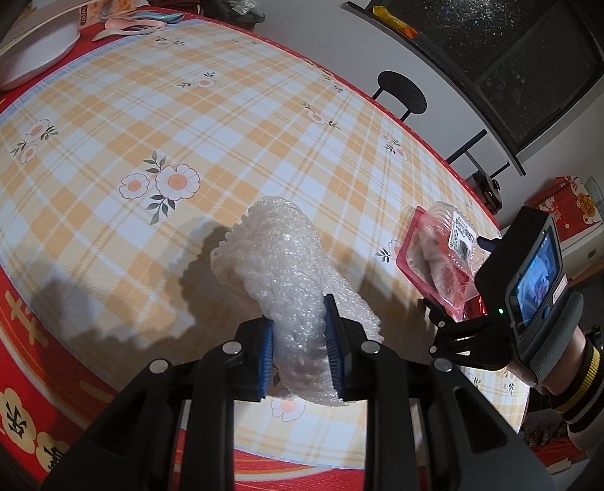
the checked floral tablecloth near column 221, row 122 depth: 22.9 centimetres
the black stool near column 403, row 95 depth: 81.5 centimetres
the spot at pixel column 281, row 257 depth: 10.4 centimetres
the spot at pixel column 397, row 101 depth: 107.8 centimetres
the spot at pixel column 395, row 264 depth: 25.5 centimetres
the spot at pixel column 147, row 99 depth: 19.6 centimetres
